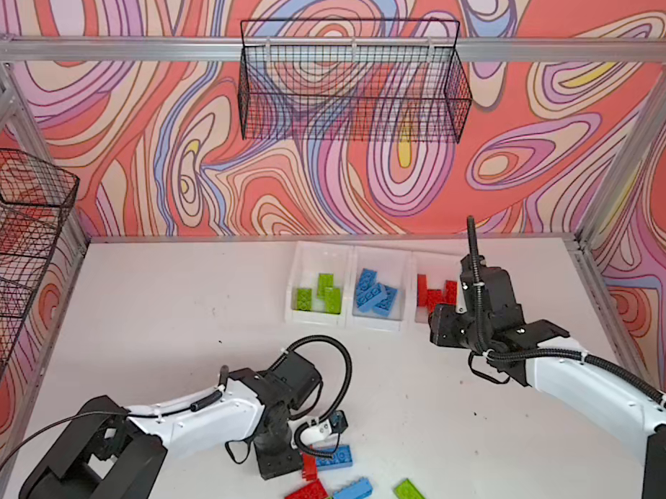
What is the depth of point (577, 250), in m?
1.267
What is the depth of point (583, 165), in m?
1.153
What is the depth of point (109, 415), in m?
0.483
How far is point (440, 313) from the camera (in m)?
0.819
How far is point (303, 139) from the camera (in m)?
1.102
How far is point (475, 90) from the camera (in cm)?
102.1
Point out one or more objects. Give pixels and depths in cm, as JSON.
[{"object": "green lego", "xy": [328, 291], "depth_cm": 111.8}, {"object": "green lego", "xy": [332, 297], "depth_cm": 111.2}]
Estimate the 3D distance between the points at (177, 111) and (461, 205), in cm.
66.1
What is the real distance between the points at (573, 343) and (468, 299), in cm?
14.7
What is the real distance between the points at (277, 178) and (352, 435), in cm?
57.4
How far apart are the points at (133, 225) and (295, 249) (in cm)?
41.5
